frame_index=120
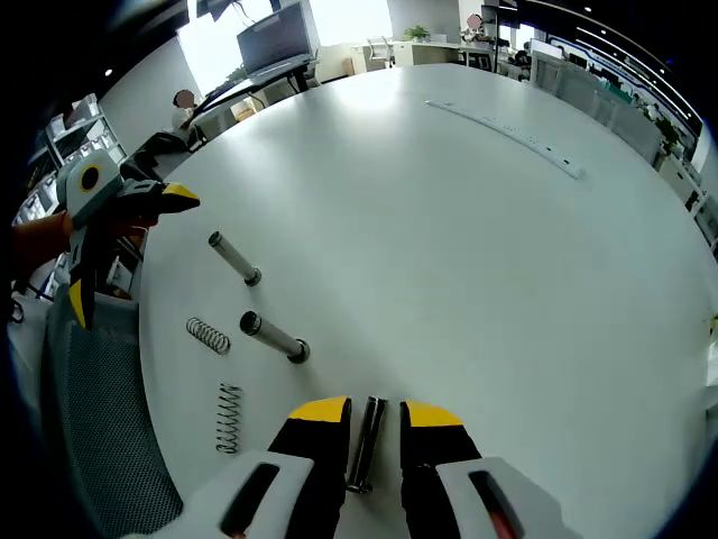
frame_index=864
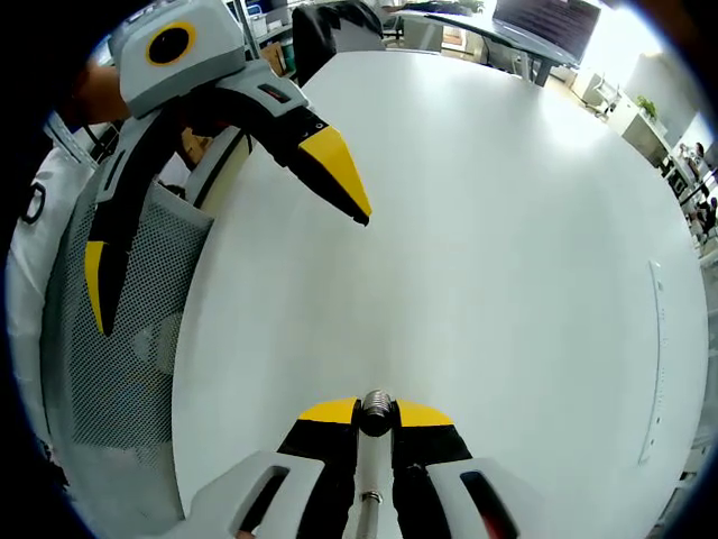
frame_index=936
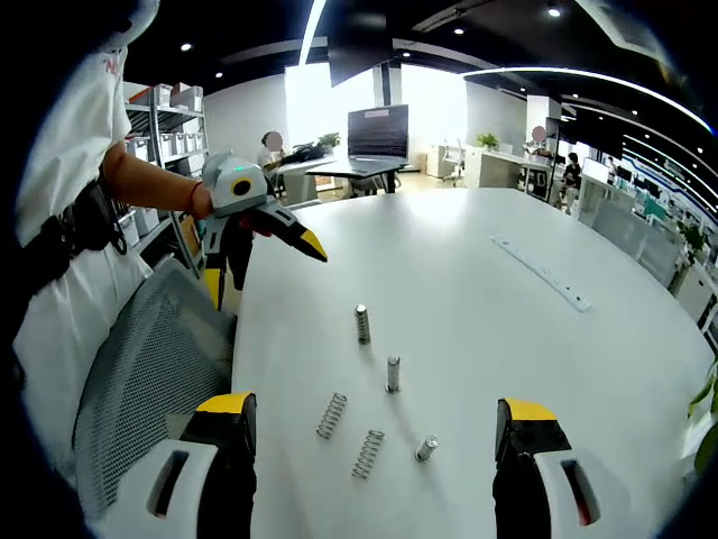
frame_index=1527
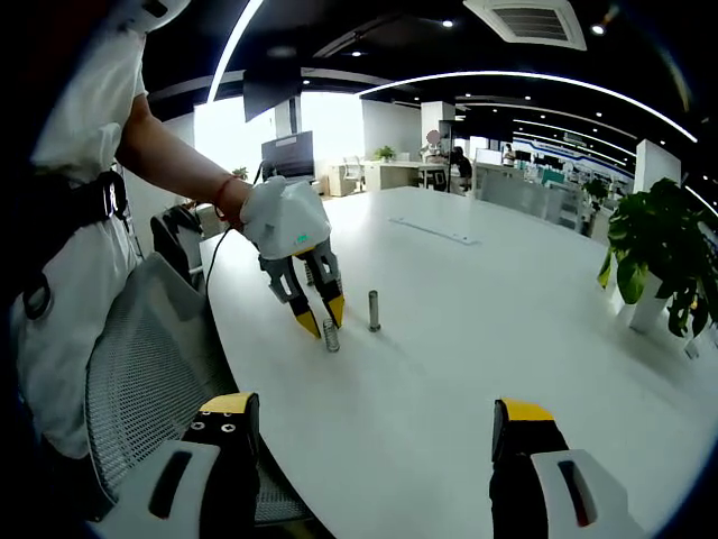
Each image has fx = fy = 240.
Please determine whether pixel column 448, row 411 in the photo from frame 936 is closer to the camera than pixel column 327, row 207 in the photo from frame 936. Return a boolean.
True
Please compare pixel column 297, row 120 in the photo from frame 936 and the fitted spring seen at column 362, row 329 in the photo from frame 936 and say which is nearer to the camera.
The fitted spring seen at column 362, row 329 in the photo from frame 936
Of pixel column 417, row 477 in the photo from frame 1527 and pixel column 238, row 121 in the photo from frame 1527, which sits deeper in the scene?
Pixel column 238, row 121 in the photo from frame 1527
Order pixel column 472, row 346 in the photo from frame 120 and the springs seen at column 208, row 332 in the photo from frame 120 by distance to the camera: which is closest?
Pixel column 472, row 346 in the photo from frame 120
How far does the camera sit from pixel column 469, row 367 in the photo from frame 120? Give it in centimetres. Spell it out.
Thirteen centimetres
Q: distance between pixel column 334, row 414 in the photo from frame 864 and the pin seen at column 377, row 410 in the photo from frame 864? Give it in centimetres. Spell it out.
Two centimetres
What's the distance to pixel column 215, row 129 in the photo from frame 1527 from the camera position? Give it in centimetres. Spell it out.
Two hundred seventy-eight centimetres
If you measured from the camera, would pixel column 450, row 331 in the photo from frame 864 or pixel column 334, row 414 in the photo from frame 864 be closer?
Pixel column 334, row 414 in the photo from frame 864
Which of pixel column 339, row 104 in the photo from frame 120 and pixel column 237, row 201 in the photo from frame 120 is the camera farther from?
Pixel column 339, row 104 in the photo from frame 120
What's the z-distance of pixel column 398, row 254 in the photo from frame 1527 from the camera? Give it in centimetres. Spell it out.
Fifty-three centimetres
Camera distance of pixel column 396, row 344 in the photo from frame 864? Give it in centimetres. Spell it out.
Sixteen centimetres
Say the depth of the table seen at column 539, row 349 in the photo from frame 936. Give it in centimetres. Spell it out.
Twenty-seven centimetres
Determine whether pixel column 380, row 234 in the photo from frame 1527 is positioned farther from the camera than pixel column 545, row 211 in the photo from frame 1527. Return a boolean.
False
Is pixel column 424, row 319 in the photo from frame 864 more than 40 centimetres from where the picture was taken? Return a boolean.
False
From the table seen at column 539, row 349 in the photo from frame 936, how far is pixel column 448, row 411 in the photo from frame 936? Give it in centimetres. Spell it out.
Seventeen centimetres
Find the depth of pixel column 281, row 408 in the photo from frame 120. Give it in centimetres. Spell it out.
Fourteen centimetres
